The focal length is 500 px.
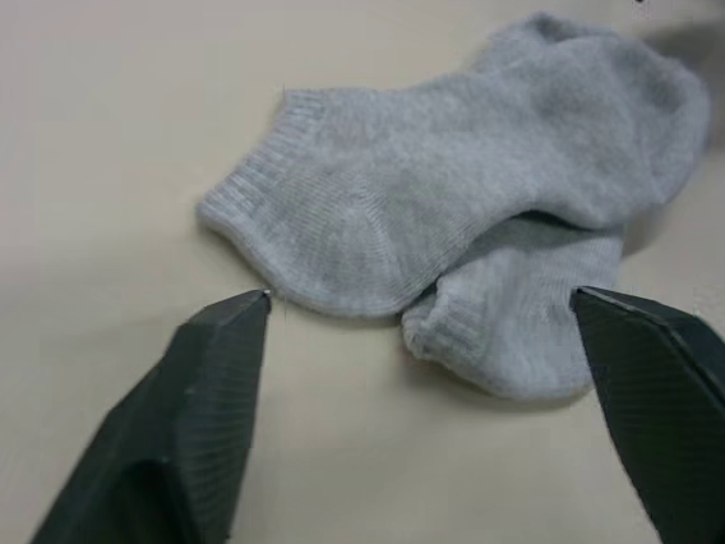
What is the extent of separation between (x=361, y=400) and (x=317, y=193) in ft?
0.202

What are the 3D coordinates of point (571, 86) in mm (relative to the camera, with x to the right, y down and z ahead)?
(87, -77, 205)

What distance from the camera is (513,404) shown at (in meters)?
0.138

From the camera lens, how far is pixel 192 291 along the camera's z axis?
134mm

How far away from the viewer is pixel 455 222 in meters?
0.148

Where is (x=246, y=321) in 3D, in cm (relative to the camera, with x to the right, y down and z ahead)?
(-2.0, 0.8, 8.6)

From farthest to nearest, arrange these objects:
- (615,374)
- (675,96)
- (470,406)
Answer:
(675,96), (470,406), (615,374)

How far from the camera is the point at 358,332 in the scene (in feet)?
0.465

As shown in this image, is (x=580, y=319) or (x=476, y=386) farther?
(x=476, y=386)

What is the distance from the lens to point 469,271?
147 mm

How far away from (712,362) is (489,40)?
21.0 cm

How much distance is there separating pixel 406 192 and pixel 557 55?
0.379 feet

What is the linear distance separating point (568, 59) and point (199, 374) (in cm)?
20.9

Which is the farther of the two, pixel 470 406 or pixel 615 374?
pixel 470 406

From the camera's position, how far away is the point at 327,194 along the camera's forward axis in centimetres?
15.0

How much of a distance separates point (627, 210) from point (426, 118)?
0.262ft

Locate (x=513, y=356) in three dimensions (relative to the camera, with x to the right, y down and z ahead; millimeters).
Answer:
(42, 24, 140)

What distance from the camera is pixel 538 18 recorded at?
24.4 cm

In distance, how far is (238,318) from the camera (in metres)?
0.081

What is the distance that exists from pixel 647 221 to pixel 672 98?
58mm

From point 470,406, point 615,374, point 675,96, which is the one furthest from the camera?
point 675,96

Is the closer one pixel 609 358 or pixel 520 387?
pixel 609 358

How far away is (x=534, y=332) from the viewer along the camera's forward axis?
0.148 meters
